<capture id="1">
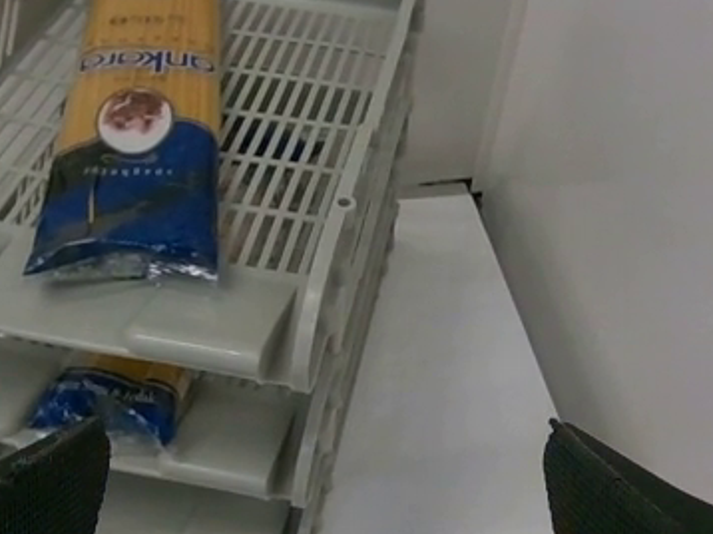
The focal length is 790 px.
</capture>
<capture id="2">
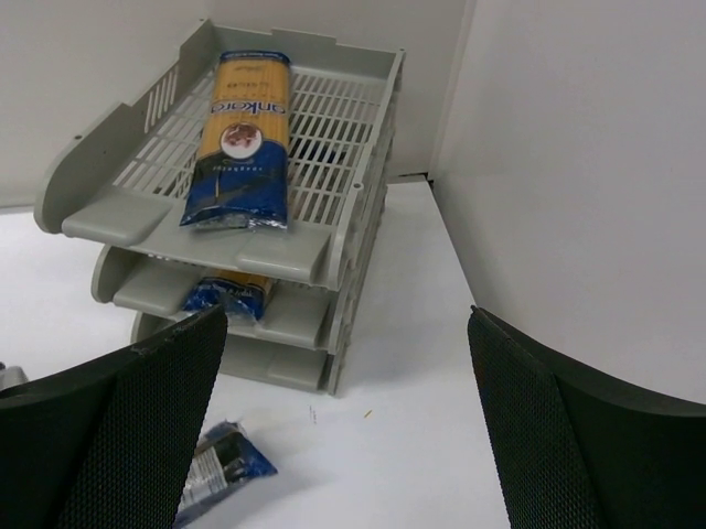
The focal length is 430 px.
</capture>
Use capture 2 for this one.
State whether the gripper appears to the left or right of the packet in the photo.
right

